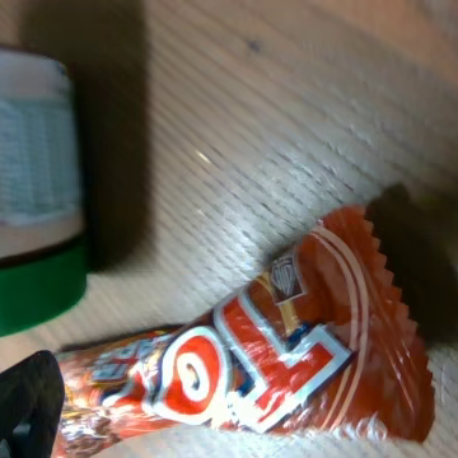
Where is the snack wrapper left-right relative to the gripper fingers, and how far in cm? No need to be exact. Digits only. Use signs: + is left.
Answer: -1
